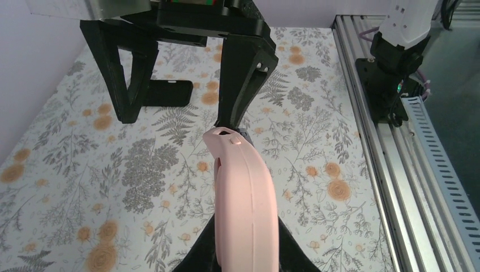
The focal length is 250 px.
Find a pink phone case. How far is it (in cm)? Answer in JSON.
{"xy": [245, 200], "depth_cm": 6.5}
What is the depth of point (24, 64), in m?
0.518
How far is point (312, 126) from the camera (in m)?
0.511
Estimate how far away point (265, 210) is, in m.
0.064
